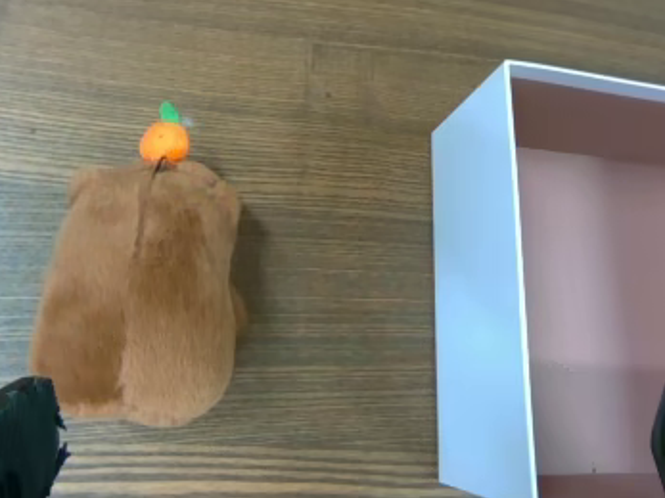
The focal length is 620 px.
Q1. Which direction and how far sideways to align the fingertips with the container at pixel (x=646, y=253) in cm? Return JSON. Use signs: + is right.
A1. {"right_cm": 17.8}

Q2. What about the brown plush, within 8 cm of the jaw tips? Return JSON.
A2. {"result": false}

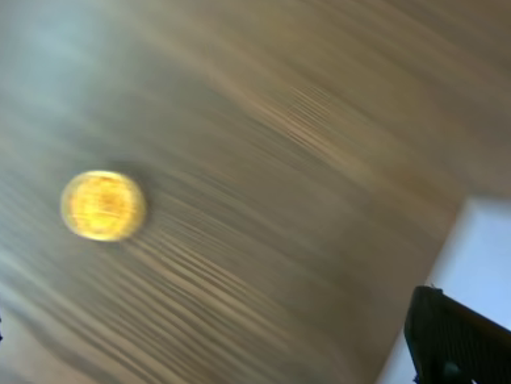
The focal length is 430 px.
Q3. Which direction and how far sideways to align the fingertips with the yellow ridged disc in cm? Return JSON. Count right as positive.
A3. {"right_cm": -7.4}

